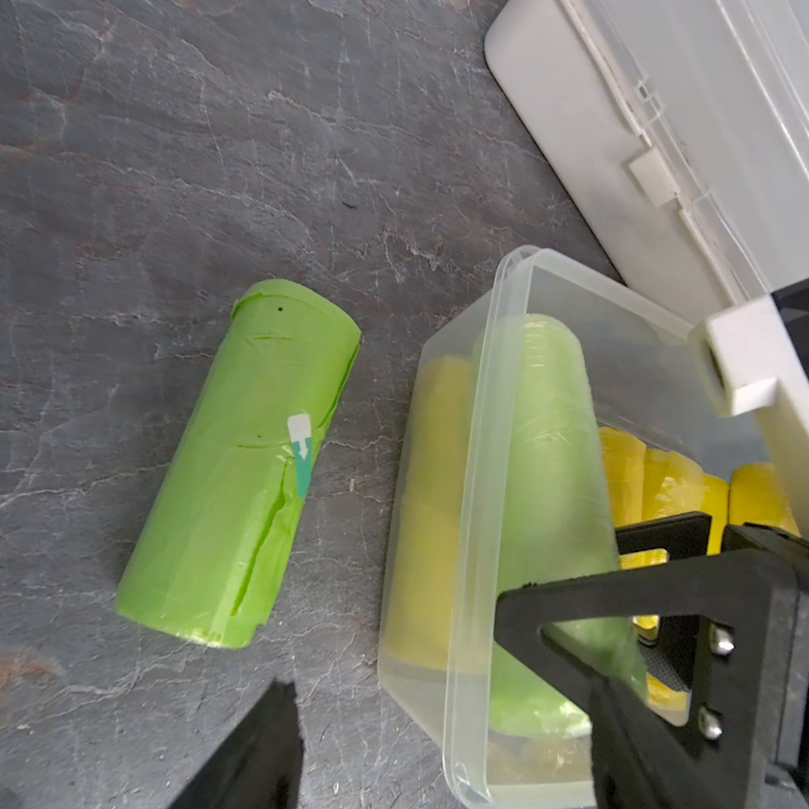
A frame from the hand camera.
**How far must the arm move sideways so the gripper is aligned with the green roll at pixel (202, 580)? (Unit: cm) Roughly is fine. Answer in JSON. Use signs: + is right.**
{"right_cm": -8}

**What advance is still needed to bring the fingertips level with the green roll at pixel (202, 580)? (Unit: cm) Roughly is fine. Answer in JSON.**
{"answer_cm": 6}

**Align with the storage box at pixel (701, 116): left or right? Answer in JSON.**
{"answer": "right"}

**would 20 cm of forward travel leave the gripper short of the storage box at pixel (701, 116)
Answer in JSON.**
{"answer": true}

